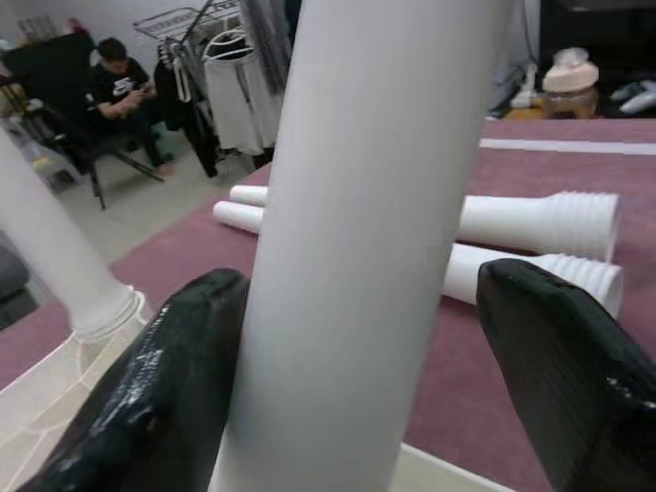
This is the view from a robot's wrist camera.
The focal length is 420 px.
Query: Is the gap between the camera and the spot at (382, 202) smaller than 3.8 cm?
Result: no
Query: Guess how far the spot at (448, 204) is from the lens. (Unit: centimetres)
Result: Maybe 7.4 cm.
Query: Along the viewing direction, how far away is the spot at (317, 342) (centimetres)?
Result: About 7.1 cm.
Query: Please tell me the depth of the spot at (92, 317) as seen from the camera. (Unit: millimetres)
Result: That's 290 mm.
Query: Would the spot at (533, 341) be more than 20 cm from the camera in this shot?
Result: no
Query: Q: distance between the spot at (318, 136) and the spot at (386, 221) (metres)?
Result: 0.019 m
